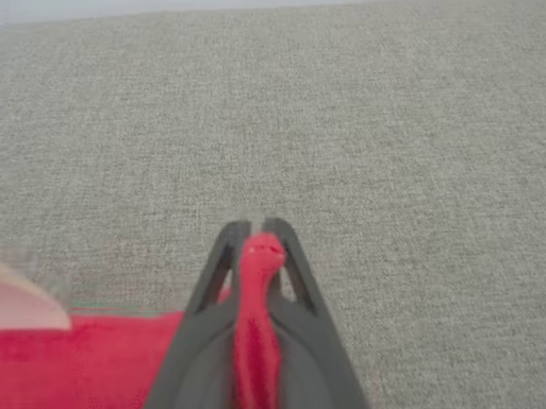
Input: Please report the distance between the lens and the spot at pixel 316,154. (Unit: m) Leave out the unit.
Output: 0.20
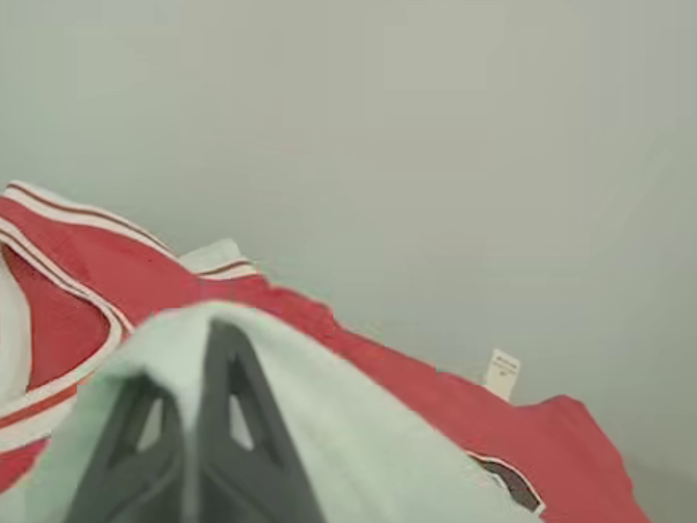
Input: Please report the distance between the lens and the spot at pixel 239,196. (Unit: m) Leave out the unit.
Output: 0.58
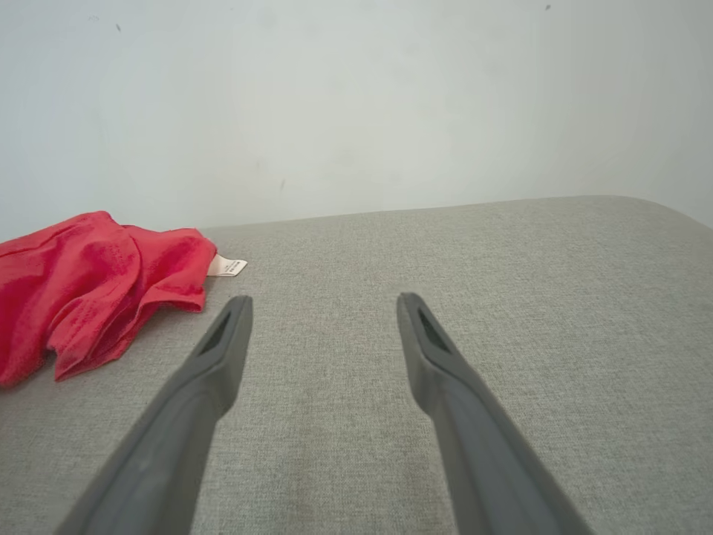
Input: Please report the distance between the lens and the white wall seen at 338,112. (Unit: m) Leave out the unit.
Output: 0.55
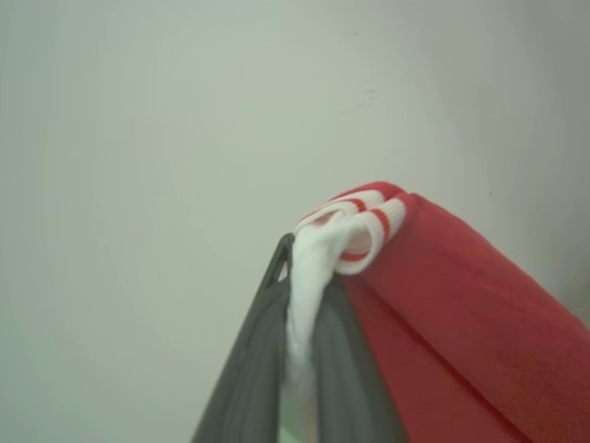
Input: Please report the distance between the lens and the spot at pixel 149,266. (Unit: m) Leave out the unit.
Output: 0.44
